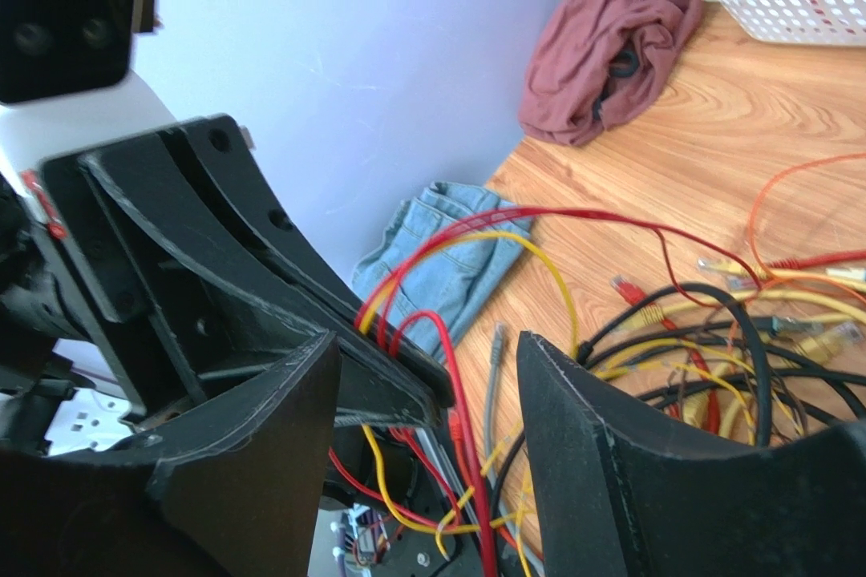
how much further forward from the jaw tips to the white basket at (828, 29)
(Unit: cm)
30.1 cm.
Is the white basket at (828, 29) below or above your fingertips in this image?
Above.
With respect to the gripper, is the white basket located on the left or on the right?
Right.
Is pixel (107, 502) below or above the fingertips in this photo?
Below.
